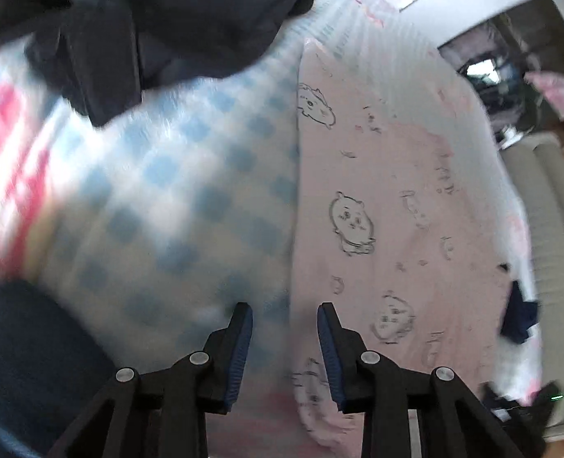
The picture puts point (447, 432) at a depth of 1.5 inches.
When point (214, 191) and point (132, 213) are compared by distance to the camera, the closer is point (132, 213).
The estimated distance from point (249, 373) to point (129, 161) is 4.6 inches.
Relative to the camera, point (129, 161) sits at a depth of 4.0 inches.
Ranking point (151, 308) and point (333, 369) by depth, the farther comes out as point (151, 308).
From where the picture was taken, point (249, 373) is about 4.1 inches away.
The distance of point (214, 191) from point (333, 369) is about 3.7 inches.
